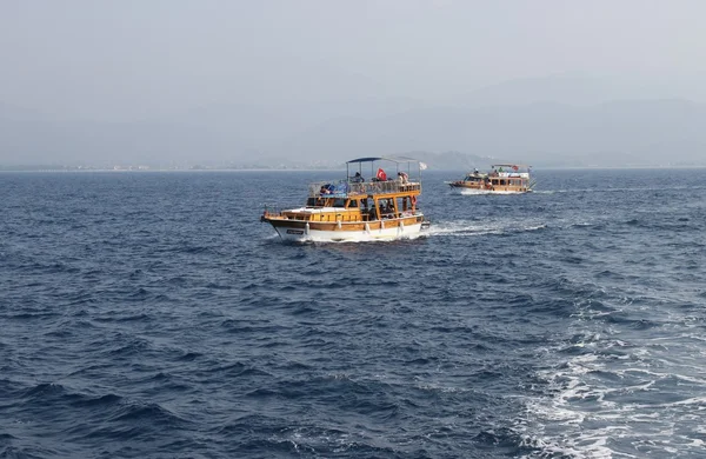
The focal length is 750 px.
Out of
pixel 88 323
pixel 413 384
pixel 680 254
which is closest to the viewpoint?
pixel 413 384

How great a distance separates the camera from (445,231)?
256ft

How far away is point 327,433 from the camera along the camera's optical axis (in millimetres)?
22453

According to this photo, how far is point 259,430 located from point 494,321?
16.5 metres

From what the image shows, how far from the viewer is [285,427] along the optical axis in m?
23.0

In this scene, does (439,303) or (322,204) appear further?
(322,204)

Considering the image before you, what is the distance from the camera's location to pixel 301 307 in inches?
1592

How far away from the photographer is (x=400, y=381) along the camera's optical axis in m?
27.1

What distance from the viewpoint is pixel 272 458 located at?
20922 mm

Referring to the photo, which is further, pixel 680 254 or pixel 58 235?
pixel 58 235

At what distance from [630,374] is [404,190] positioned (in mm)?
44951

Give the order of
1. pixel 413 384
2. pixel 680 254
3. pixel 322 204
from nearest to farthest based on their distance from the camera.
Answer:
pixel 413 384 → pixel 680 254 → pixel 322 204

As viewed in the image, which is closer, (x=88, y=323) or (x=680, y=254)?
(x=88, y=323)

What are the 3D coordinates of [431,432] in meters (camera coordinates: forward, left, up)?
(22.33, -2.34, -6.06)

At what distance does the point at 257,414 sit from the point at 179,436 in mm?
2670

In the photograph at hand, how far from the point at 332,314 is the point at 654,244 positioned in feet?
119

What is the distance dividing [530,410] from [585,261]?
32.4 meters

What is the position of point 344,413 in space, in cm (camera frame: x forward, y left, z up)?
(2416, 29, -595)

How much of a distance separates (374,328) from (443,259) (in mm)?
23271

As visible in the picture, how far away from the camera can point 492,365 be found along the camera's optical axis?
28.8 m

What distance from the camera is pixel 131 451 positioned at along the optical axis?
21578 mm

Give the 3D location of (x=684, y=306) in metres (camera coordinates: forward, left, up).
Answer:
(37.84, -16.77, -3.90)

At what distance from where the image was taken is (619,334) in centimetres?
3269
